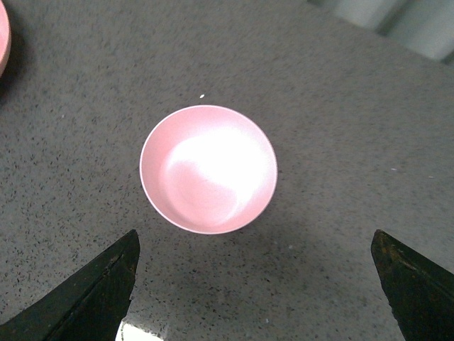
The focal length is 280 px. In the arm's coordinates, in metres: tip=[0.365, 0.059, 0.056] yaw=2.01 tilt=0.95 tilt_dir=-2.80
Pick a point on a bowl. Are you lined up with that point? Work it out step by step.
Bowl: pixel (209, 168)
Going straight down, the gripper lands at: (206, 273)
Gap right in the picture ≈ -0.002 m
Gap up in the picture ≈ 0.102 m
Picture right, in the arm's axes = (cos(yaw), sin(yaw)) = (cos(2.01), sin(2.01)) = (-0.425, 0.905)
Picture up, in the arm's axes = (-sin(yaw), cos(yaw)) = (-0.905, -0.425)
Move = gap right · picture right + gap up · picture up = -0.002 · (-0.425, 0.905) + 0.102 · (-0.905, -0.425) = (-0.091, -0.045) m
Target = tip + move = (0.365, 0.059) + (-0.091, -0.045) = (0.274, 0.014) m
Distance to move = √((-0.091)² + (-0.045)²) = 0.102 m
Lined up (within 0.02 m)? 0.102 ≥ 0.02, so no
